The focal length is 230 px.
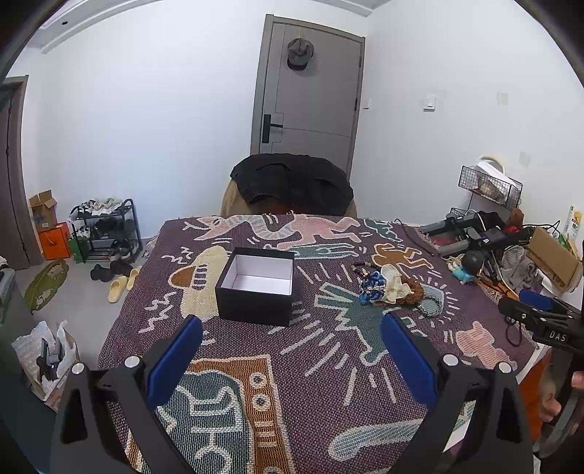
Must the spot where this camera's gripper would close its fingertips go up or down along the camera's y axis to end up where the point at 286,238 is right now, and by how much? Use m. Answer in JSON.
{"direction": "up", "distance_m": 0.063}

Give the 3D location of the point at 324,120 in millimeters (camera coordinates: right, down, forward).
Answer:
(271, -1093, 1665)

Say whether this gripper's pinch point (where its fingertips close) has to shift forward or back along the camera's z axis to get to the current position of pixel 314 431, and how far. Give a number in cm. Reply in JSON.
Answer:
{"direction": "forward", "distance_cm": 5.2}

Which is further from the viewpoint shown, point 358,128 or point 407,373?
point 358,128

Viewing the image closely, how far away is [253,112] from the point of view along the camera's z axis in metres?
1.502

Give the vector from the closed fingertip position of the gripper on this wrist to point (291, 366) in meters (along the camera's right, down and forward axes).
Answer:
(-0.001, 0.114, 0.129)

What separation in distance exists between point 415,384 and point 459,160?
3.981ft

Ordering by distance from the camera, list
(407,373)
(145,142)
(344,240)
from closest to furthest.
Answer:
1. (407,373)
2. (344,240)
3. (145,142)

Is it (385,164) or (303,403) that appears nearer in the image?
(303,403)

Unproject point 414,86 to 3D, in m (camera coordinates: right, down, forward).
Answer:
(0.785, -1.048, 0.987)

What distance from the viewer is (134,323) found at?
26.4 centimetres

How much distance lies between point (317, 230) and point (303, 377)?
435 millimetres

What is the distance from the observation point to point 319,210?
32.94 inches

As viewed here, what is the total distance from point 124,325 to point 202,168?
1.657 m

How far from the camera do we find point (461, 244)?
1.679 feet

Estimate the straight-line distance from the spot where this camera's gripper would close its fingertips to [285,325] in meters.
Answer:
0.202

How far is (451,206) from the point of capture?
0.933 m

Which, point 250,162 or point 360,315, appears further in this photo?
point 250,162

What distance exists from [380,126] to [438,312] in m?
1.553

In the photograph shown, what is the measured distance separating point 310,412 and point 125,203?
1.950 meters

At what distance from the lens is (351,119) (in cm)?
170.0

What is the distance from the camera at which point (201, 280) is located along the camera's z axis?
1.274 feet

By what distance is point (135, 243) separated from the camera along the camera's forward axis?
1661 millimetres

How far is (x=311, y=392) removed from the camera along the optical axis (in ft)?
0.743

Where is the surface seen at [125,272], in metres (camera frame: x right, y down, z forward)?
(-1.307, 0.176, 1.396)

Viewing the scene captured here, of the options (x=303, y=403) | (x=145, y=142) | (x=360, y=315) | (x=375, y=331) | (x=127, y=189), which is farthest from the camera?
(x=127, y=189)

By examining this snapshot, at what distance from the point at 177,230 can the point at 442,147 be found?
1.288m
